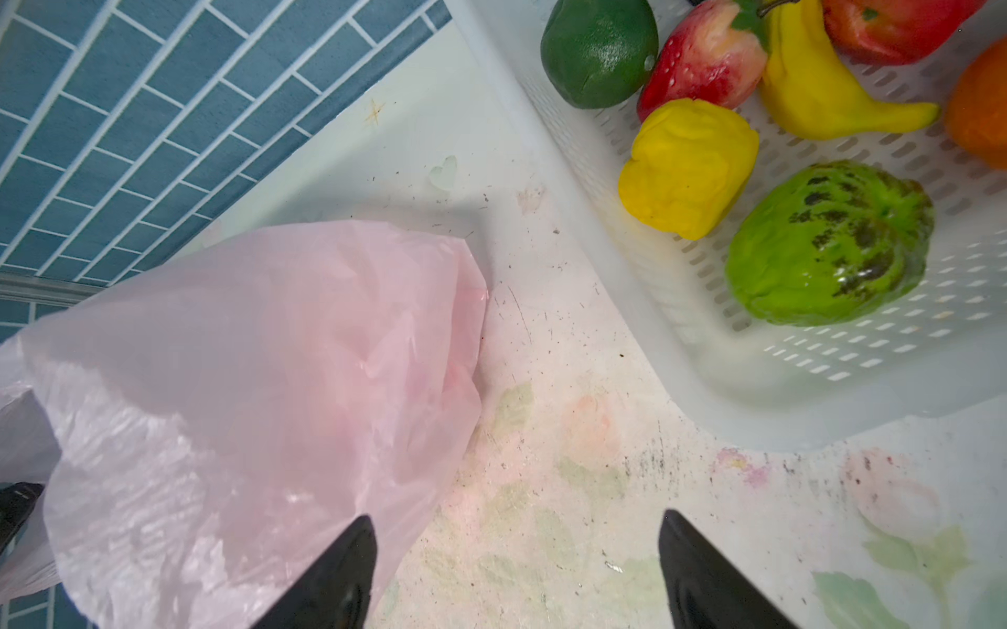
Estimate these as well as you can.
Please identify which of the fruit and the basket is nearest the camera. The basket
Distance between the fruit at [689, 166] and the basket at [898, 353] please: 11.3 cm
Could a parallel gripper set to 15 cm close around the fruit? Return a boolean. True
